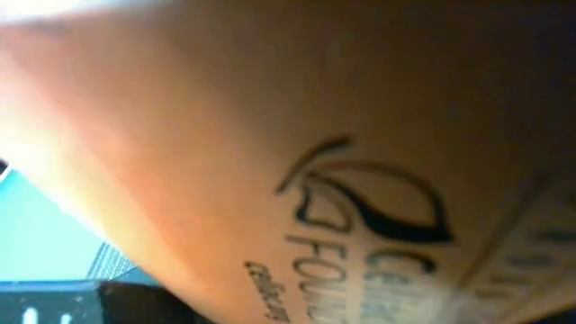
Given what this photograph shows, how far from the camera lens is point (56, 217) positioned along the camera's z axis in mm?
335

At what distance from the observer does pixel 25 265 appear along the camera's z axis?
312 millimetres

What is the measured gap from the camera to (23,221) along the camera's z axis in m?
0.328

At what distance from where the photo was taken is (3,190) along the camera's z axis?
1.106 ft

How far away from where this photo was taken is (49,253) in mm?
320

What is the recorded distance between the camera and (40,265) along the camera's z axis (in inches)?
12.36

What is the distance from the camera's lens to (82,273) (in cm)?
31.7

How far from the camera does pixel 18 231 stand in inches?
12.71

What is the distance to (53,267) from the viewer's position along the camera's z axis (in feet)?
1.034
